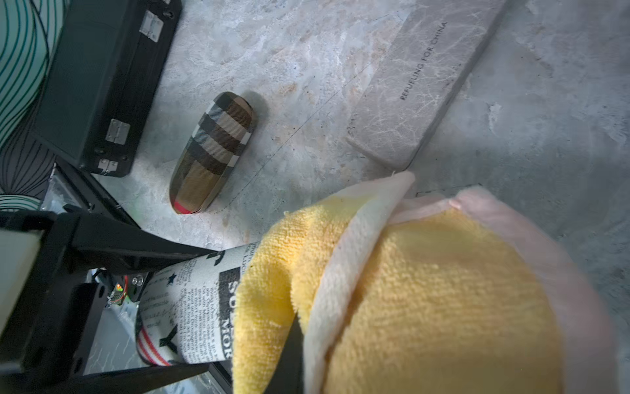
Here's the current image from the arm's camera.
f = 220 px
Point (235, 26) appears at a camera distance of 33.5 cm.
Comparing point (64, 238) with point (578, 224), the nearer to the camera is point (64, 238).
The distance from the camera to point (122, 54) comes out to 33.5 cm.
The distance of point (235, 26) from point (578, 224) is about 44.9 cm.
